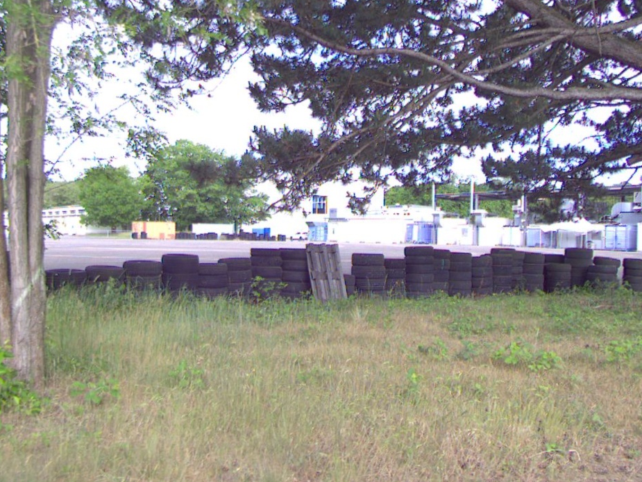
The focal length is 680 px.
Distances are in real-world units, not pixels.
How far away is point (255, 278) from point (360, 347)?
5.89 meters

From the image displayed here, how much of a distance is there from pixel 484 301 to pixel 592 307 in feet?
5.91

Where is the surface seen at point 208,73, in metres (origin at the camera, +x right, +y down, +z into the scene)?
(-1.45, -2.07, 8.63)

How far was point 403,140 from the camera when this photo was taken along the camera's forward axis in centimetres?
1605

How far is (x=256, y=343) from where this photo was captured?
6565mm

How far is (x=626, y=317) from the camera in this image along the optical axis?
994 centimetres

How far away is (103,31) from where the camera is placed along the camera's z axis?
2829 millimetres

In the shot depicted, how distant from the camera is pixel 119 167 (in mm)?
5422

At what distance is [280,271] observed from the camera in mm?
12774

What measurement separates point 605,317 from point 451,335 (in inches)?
125

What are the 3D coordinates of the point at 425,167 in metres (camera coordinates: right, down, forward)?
(2.27, -1.56, 15.39)

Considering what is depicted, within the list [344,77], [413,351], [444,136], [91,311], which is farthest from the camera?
[444,136]

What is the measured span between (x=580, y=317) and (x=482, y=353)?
10.9 ft

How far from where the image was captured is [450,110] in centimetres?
1474

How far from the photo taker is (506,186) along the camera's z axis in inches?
719

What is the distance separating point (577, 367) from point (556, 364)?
22 centimetres

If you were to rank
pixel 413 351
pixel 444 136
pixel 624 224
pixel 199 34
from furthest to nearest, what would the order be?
1. pixel 624 224
2. pixel 444 136
3. pixel 413 351
4. pixel 199 34

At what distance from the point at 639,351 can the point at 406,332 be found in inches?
89.4

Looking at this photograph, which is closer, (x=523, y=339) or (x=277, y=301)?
(x=523, y=339)

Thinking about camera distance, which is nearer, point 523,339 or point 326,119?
point 523,339

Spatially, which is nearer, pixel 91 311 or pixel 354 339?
pixel 354 339

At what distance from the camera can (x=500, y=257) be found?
1643cm

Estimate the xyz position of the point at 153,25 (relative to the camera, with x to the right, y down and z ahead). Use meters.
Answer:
(-0.73, -0.90, 2.89)
